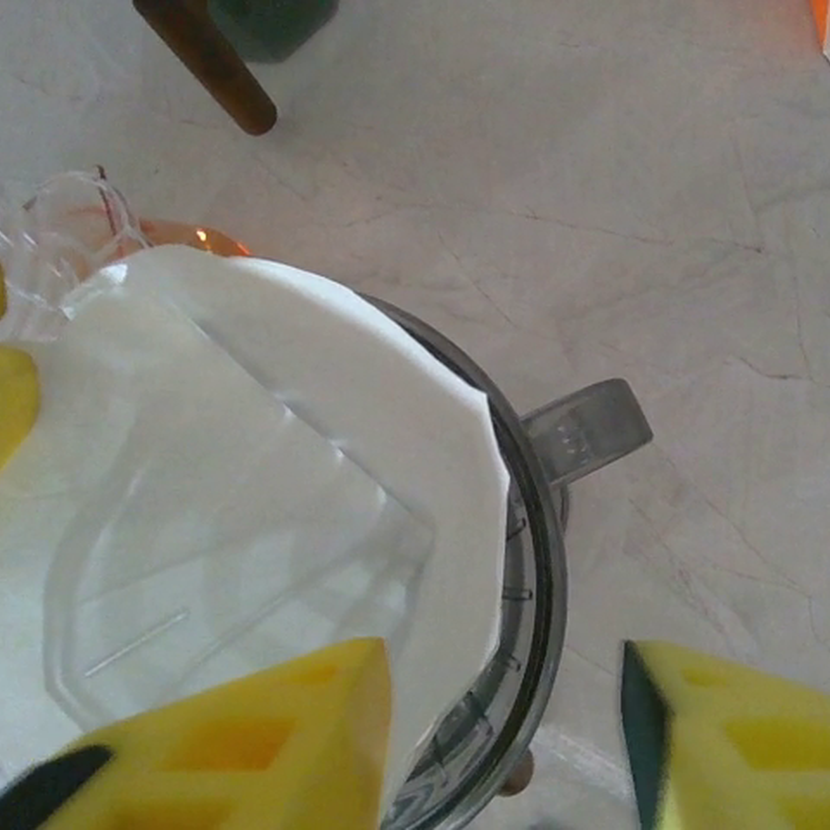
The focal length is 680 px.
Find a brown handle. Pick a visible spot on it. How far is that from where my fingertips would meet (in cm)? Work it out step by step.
Where the fingertips would meet: at (507, 673), depth ≈ 9.3 cm
Brown handle: at (222, 78), depth ≈ 28.1 cm
Ahead = object depth - fingertip depth = 28.1 - 9.3 = 18.8 cm
Right of the fingertips ≈ -11.6 cm
Down from the fingertips ≈ -17.6 cm
Total distance = √(ahead² + right² + down²) = √(18.8² + (-11.6)² + (-17.6)²) = 28.2 cm
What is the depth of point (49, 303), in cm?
21.9
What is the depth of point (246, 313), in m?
0.113
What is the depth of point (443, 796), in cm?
11.2
